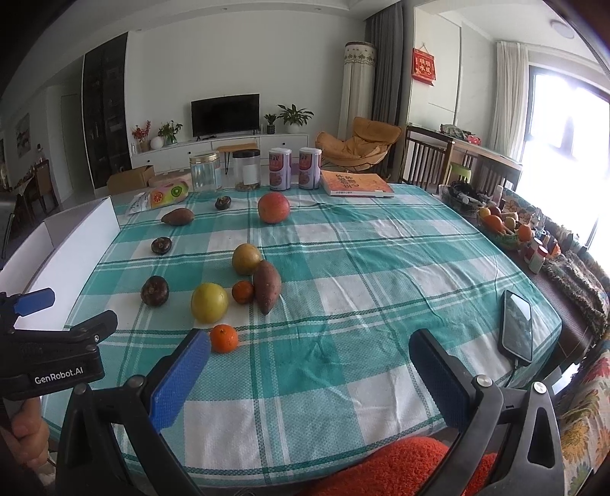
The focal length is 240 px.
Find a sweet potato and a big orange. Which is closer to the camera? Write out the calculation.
Sweet potato: at (267, 281), depth ≈ 30.7 cm
Big orange: at (223, 336), depth ≈ 24.2 cm
Compare the depths: 24.2 < 30.7
Closer to the camera: big orange
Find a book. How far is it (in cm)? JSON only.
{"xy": [337, 183], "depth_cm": 66.2}
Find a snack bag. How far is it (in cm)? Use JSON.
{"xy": [172, 193], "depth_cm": 57.1}
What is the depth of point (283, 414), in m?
0.20
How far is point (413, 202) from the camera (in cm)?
66.1
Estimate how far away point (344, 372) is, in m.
0.24
